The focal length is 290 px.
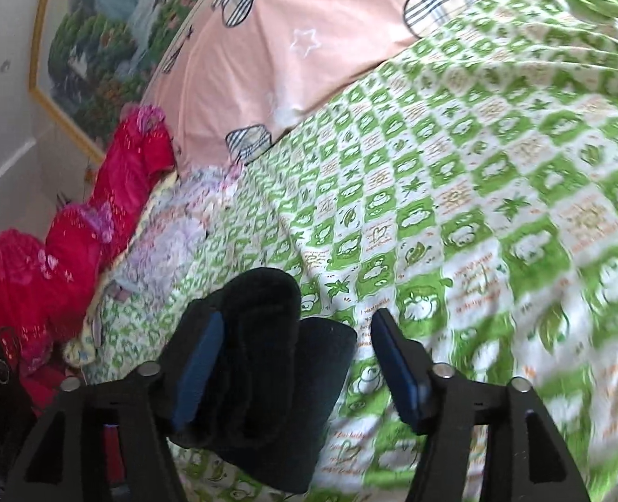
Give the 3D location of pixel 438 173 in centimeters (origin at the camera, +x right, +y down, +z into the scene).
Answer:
(12.9, -7.5, 25.6)

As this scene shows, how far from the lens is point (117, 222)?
68.2cm

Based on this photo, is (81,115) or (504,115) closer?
(504,115)

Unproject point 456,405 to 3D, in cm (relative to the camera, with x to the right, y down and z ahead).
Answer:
(4.1, 4.2, 6.3)

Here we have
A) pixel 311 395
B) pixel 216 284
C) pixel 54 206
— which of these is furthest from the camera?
pixel 54 206

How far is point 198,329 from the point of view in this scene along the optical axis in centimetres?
9.7

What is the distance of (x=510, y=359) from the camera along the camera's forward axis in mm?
110

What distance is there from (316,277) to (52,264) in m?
0.652

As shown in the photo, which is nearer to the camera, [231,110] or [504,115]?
[504,115]

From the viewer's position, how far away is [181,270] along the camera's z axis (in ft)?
2.086

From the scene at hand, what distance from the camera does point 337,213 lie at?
0.343 m

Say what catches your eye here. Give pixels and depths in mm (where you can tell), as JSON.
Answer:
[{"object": "folded pants", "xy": [270, 379]}, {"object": "flowered cloth", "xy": [168, 239], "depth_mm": 665}]

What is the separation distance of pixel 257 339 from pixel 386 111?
37.9 centimetres

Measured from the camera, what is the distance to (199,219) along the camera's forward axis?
691 mm

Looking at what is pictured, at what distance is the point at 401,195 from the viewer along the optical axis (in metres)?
0.279

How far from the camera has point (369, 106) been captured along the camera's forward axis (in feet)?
1.396

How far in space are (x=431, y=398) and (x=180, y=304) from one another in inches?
23.21

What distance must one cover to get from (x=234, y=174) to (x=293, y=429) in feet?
2.349
